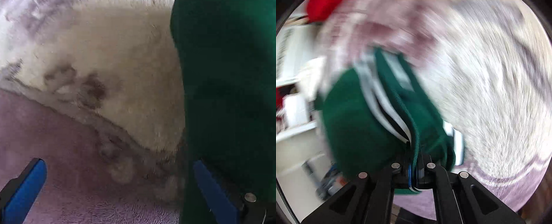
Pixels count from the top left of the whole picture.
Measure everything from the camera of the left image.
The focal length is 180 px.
**I want to know how far the floral blanket near [88, 30] is from the camera. (in cm) Tell me briefly.**
I'd say 20.1 cm.

**Give the depth of the fluffy pink-and-cream blanket near [66, 47] relative to the camera. (in cm) Tell me briefly.**
Around 19.8 cm.

**Find the depth of the surface at [160, 41]. (in cm) Tell me briefly.**
Close to 19.9 cm.

**Next, the distance between the surface at [160, 41] and the floral blanket near [88, 30]. (in cm) Tell me briefly.**
Just about 8.9 cm.

**How far into the scene is the surface at [229, 214], counting from the camera (cm)? Tell me briefly.**
I'd say 6.9 cm.

**the surface at [165, 167] further than 30 cm from cam**
Nope.

